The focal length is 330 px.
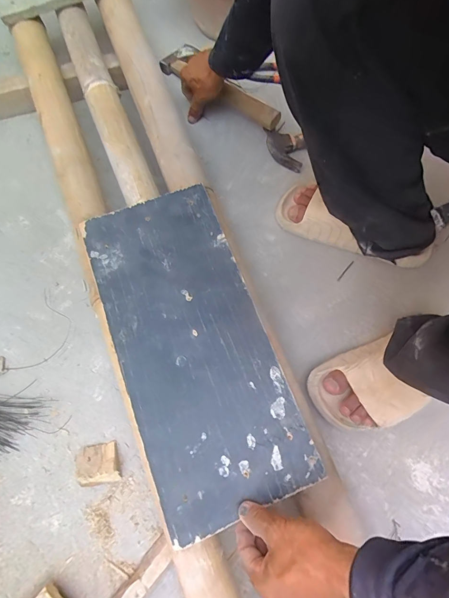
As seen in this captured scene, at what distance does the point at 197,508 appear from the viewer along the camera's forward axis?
0.394 metres

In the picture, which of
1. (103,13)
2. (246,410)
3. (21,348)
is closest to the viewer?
(246,410)

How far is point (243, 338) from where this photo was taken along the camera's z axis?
456mm

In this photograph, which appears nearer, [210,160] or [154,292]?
[154,292]

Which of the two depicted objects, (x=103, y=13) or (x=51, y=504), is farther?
(x=103, y=13)

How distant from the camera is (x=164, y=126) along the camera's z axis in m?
0.563

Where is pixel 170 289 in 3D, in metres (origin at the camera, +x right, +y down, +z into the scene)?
(-0.077, -0.013, 0.472)

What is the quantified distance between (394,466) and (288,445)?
236 millimetres

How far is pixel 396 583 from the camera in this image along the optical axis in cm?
24.2

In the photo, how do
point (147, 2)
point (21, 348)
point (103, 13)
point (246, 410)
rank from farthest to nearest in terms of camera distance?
point (147, 2), point (103, 13), point (21, 348), point (246, 410)

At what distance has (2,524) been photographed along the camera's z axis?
1.591 ft

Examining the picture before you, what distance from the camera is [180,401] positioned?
427 millimetres

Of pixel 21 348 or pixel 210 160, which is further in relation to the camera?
pixel 210 160

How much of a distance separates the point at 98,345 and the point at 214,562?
1.172 ft

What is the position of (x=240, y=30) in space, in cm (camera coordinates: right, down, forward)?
(2.3, -39.5, 47.8)

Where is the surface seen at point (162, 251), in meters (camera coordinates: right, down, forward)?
(-0.093, -0.070, 0.487)

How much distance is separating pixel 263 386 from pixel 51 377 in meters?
0.354

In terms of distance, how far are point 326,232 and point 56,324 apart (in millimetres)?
510

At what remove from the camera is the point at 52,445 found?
0.514 m

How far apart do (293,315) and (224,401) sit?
23.0 cm

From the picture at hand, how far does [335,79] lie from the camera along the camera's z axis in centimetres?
30.5

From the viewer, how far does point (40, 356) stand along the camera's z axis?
0.555 meters

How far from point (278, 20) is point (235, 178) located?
37.2cm
